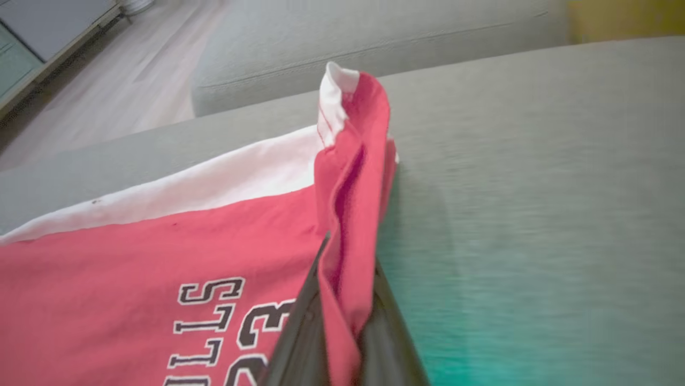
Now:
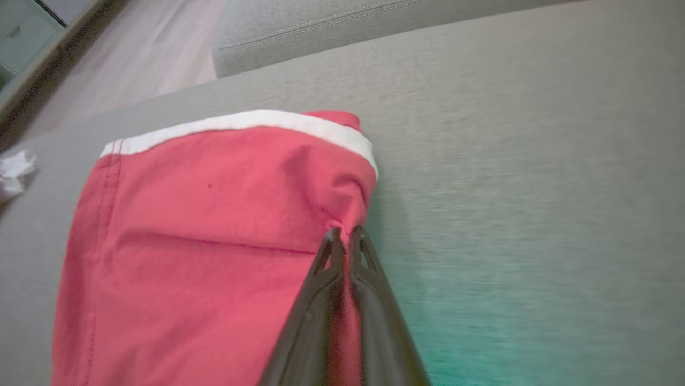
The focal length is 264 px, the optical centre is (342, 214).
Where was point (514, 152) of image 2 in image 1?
[531, 203]
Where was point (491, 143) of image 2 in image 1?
[503, 192]
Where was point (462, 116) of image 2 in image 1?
[465, 161]
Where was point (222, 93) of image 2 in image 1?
[197, 133]
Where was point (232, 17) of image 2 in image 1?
[213, 57]
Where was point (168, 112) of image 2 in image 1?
[136, 152]
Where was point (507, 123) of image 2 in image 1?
[516, 169]
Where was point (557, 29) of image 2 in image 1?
[549, 72]
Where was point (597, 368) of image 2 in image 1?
out of view
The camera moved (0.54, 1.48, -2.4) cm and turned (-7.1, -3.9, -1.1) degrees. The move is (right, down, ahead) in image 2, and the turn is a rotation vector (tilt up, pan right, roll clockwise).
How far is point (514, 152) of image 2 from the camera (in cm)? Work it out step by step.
Match in image 1: (531, 203)
Lens distortion: small
With the camera's turn undone = (531, 203) rotated by (7.1, 3.9, 1.1) degrees = (563, 172)
Parallax in x = 563 − 514 = 49 px
Pixels from centre = 563 − 342 = 221 px
Depth = (focal length × move right − pixels from centre × move ahead) / parallax = (264 × 0.54 − 221 × (-2.4)) / 49 = (142.56 − (-530.4)) / 49 = 672.96 / 49 = 13.7 cm
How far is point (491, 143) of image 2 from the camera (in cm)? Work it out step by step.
Match in image 1: (503, 192)
Lens distortion: small
With the camera's turn undone = (503, 192) rotated by (7.1, 3.9, 1.1) degrees = (533, 160)
Parallax in x = 533 − 491 = 42 px
Pixels from centre = 533 − 342 = 191 px
Depth = (focal length × move right − pixels from centre × move ahead) / parallax = (264 × 0.54 − 191 × (-2.4)) / 42 = (142.56 − (-458.4)) / 42 = 600.96 / 42 = 14.3 cm
